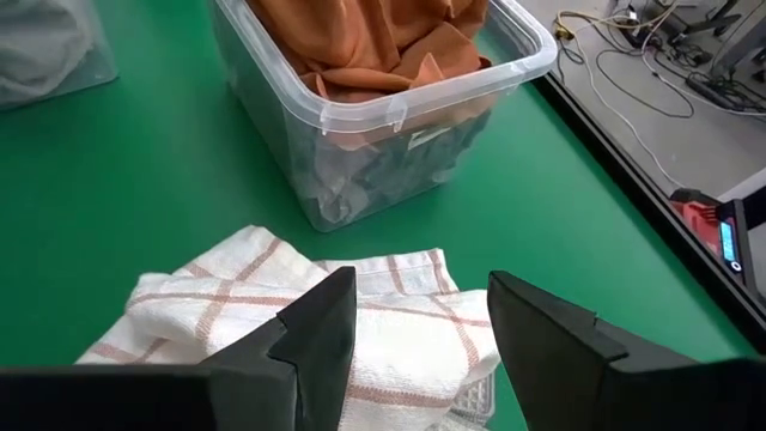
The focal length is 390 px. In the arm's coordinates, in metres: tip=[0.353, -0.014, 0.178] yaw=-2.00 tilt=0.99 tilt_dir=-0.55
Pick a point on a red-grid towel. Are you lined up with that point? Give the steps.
Red-grid towel: pixel (395, 317)
Spot straight below the gripper: (376, 366)
Error right in the image ≈ 0.012 m
Error up in the image ≈ 0.029 m
Image right, in the arm's axes = (cos(yaw), sin(yaw)) = (cos(-2.00), sin(-2.00)) = (-0.416, -0.909)
Image up, in the arm's axes = (-sin(yaw), cos(yaw)) = (0.909, -0.416)
Move = error right · image right + error up · image up = 0.012 · (-0.416, -0.909) + 0.029 · (0.909, -0.416) = (0.021, -0.023) m
New position = tip + move = (0.353, -0.014) + (0.021, -0.023) = (0.374, -0.037) m
Length of the move = √(0.021² + (-0.023)²) = 0.031 m
Lined up (within 0.02 m)? 0.031 ≥ 0.02, so no
